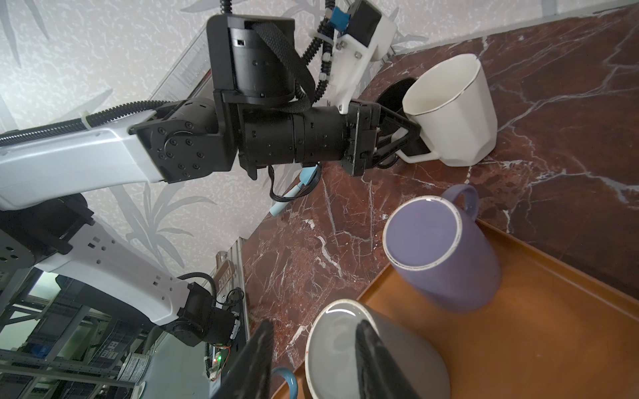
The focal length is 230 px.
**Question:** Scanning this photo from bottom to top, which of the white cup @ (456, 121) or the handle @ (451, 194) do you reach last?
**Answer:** The white cup.

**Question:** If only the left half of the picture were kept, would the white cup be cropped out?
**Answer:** Yes.

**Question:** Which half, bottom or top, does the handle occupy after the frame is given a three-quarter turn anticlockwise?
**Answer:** Bottom.

